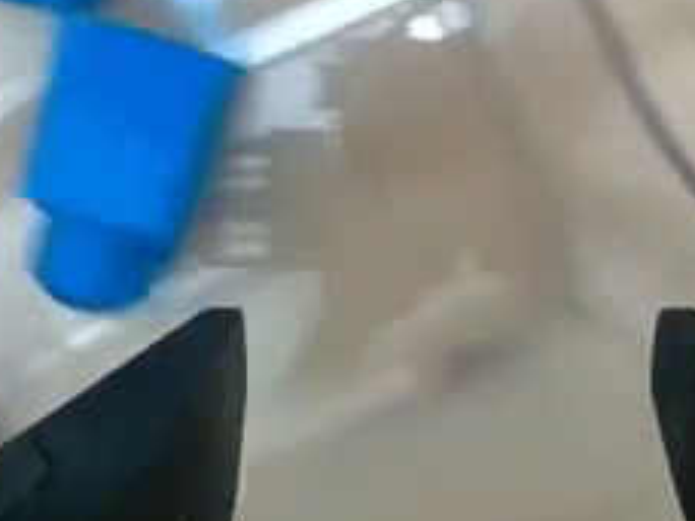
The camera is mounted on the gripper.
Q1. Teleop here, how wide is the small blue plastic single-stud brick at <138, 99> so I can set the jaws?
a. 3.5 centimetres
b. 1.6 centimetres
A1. a

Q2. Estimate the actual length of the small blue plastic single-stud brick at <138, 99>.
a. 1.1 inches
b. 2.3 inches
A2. b

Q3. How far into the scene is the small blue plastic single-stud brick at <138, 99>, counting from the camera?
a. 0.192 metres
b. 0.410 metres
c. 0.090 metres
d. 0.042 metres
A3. a

